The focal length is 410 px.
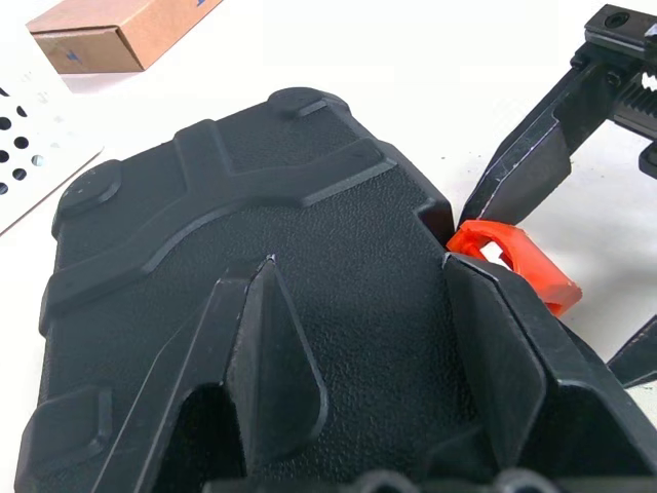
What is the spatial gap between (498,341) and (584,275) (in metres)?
0.091

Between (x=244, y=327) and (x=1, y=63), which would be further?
(x=1, y=63)

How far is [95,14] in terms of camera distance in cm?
36.8

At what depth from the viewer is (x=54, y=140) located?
0.263 meters

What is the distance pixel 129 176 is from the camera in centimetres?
16.8

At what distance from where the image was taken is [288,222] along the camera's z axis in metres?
0.126

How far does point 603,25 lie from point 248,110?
13.2cm

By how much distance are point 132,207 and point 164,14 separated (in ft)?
1.009

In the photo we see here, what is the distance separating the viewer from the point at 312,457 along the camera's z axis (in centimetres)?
8.4

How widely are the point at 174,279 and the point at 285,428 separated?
0.060 m

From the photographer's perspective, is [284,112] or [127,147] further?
[127,147]

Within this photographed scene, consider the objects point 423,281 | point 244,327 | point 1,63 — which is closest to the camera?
point 244,327

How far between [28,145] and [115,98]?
0.078 meters

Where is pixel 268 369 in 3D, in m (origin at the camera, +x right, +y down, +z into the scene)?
(-0.014, 0.028, 0.093)

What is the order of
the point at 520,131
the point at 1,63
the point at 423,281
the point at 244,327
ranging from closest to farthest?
the point at 244,327 → the point at 423,281 → the point at 520,131 → the point at 1,63

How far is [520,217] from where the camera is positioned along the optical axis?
13.9 cm

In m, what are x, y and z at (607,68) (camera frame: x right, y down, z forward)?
(0.087, -0.056, 0.124)

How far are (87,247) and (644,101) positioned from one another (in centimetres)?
18.9

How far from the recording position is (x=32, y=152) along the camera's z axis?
254mm

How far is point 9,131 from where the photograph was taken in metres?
0.241

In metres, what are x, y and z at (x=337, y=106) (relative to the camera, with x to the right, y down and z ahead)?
(0.004, -0.060, 0.168)

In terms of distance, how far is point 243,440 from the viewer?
7.0 cm

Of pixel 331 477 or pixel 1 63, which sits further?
pixel 1 63
